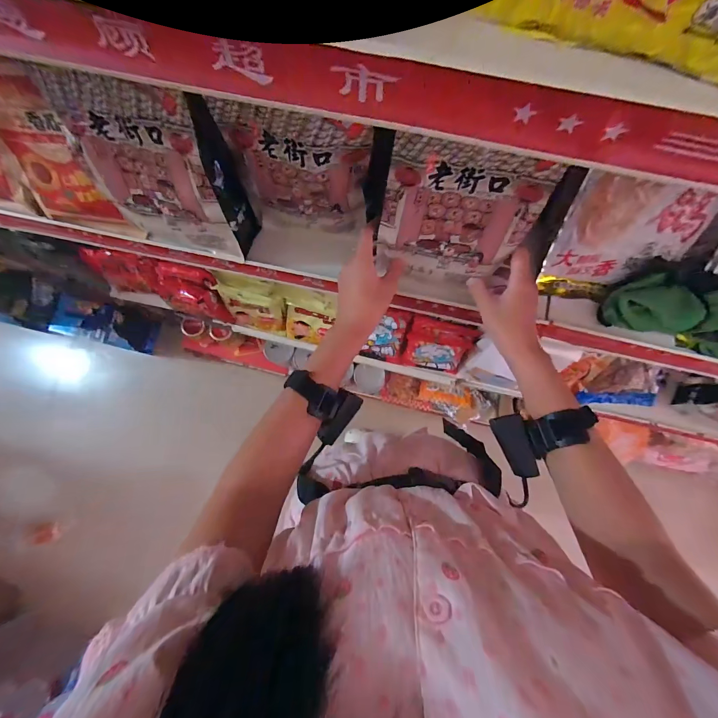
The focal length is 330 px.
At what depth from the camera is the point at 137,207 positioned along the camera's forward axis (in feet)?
1.39

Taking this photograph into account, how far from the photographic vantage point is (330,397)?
1.214 feet

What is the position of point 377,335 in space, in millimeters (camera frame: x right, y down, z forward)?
(42, -55, 753)

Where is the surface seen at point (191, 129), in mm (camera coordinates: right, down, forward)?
(-167, -228, 327)

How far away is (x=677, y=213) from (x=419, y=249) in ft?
1.09

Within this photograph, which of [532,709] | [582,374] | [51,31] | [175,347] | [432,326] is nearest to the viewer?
[532,709]

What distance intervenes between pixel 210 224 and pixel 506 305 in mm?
394

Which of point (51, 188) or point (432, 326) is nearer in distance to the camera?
point (51, 188)

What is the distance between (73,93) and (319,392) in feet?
1.28

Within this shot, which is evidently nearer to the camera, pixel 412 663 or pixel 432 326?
pixel 412 663

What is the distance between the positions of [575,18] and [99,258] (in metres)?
0.90

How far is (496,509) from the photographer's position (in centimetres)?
32.1

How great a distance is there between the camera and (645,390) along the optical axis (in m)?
0.77

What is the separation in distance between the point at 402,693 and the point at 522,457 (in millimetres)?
268

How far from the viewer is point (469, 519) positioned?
288 mm

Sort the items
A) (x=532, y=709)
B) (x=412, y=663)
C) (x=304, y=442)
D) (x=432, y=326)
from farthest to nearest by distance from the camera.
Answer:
(x=432, y=326) → (x=304, y=442) → (x=412, y=663) → (x=532, y=709)

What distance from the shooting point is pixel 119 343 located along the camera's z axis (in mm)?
1286

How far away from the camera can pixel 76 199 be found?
1.536 feet

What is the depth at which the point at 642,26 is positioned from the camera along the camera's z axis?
6.37 inches

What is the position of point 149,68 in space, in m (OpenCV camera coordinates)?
(-0.131, -0.181, 0.205)

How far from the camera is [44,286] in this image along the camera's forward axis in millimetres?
1187

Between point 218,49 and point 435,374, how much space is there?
0.70m

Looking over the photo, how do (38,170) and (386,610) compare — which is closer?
(386,610)
